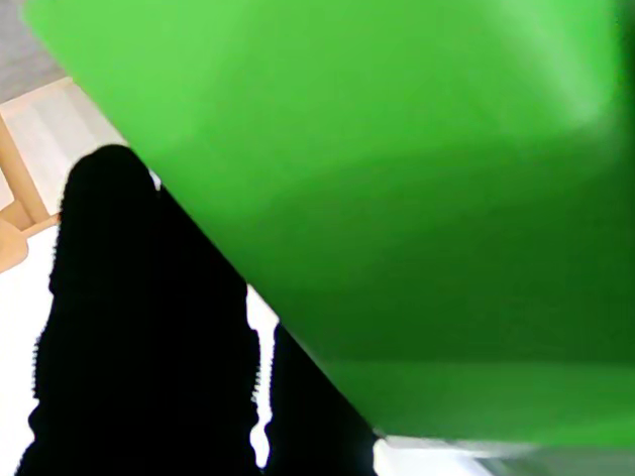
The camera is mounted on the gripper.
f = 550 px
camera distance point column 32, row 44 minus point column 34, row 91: -101 millimetres
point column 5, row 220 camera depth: 392 millimetres
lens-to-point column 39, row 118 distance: 431 millimetres
